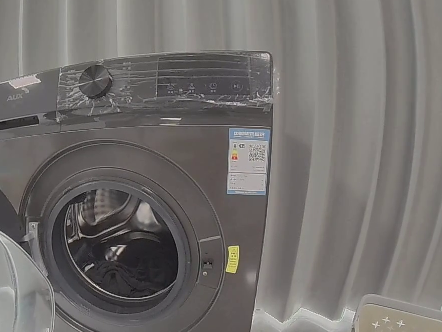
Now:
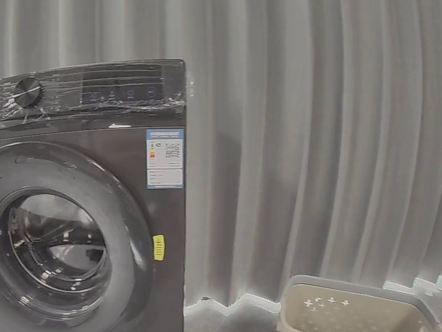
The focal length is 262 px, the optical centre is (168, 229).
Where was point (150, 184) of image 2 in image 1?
[230, 189]
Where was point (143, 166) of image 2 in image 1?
[223, 169]
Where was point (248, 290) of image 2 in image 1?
[304, 305]
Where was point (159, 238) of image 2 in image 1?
[235, 248]
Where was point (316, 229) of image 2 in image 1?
[380, 243]
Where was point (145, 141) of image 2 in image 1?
[228, 140]
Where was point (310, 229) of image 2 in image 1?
[375, 242]
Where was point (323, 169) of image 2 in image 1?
[392, 178]
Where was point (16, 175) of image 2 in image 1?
[78, 171]
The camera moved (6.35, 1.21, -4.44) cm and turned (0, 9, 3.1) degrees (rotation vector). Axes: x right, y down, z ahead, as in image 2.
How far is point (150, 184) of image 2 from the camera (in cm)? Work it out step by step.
In image 1: (230, 189)
Lens distortion: small
Without the rotation = (230, 189) rotated by (0, -9, -3.1) degrees = (186, 188)
Shift in x = 186 - 150 = 36 px
Pixels from centre = 186 - 168 = 18 px
Depth = (focal length * move right - pixels from centre * move ahead) / shift = (262 * 6.35 - 18 * (-4.44)) / 36 = (1663.7 - (-79.92)) / 36 = 1743.62 / 36 = 48.4 cm
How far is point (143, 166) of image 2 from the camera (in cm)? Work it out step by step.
In image 1: (223, 169)
Lens distortion: small
Without the rotation = (223, 169) rotated by (0, -9, -3.1) degrees = (178, 168)
Shift in x = 178 - 143 = 35 px
Pixels from centre = 178 - 168 = 10 px
Depth = (focal length * move right - pixels from centre * move ahead) / shift = (262 * 6.35 - 10 * (-4.44)) / 35 = (1663.7 - (-44.4)) / 35 = 1708.1 / 35 = 48.8 cm
